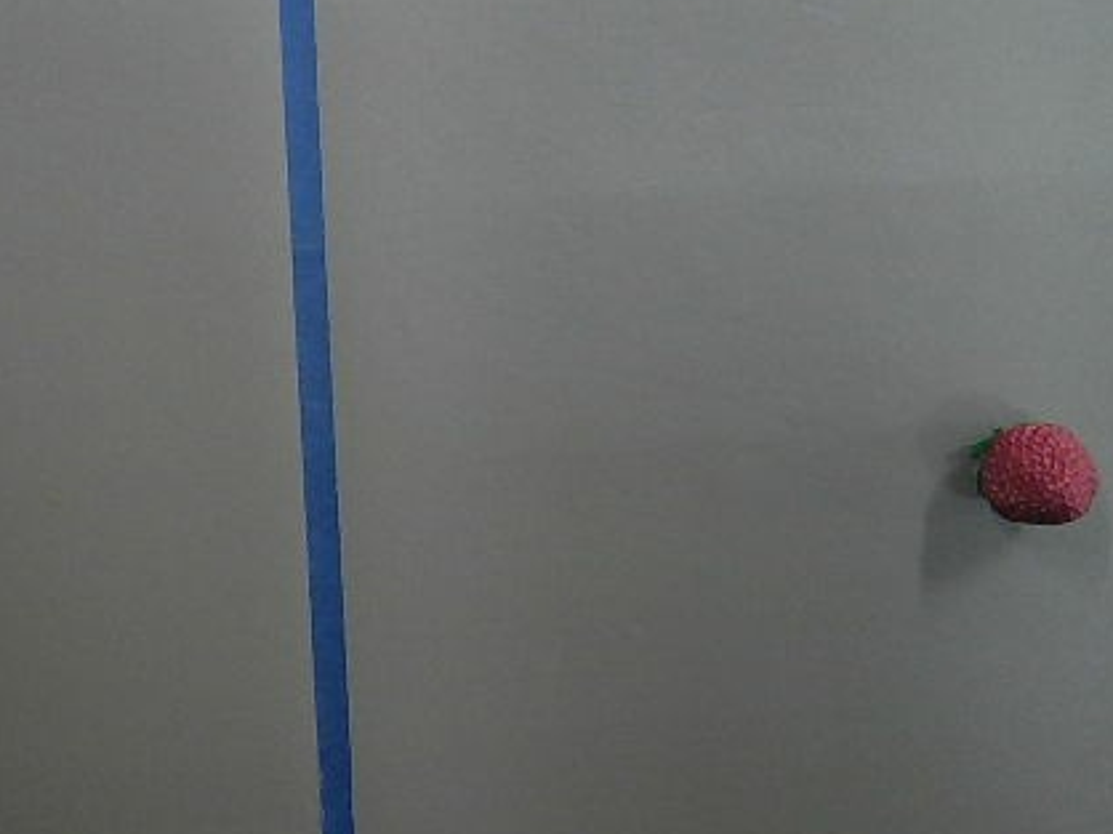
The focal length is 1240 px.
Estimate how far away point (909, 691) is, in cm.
38.0
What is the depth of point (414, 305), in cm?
36.0
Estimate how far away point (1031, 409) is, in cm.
37.7
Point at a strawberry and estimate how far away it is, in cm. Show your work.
Pixel: (1039, 478)
Opposite edges: (1035, 424), (1035, 523)
Apparent size = 523 − 424 = 99 px
Real size ≈ 2.9 cm
Depth = focal length × real size / apparent size = 1240 × 2.9 / 99 = 36.3 cm
